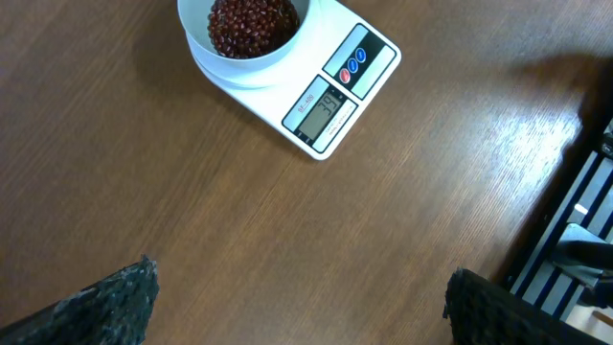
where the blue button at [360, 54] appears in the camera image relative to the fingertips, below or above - Above
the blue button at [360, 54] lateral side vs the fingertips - Right
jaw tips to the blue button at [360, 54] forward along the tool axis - 11.4 inches
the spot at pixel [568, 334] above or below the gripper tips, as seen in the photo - Below
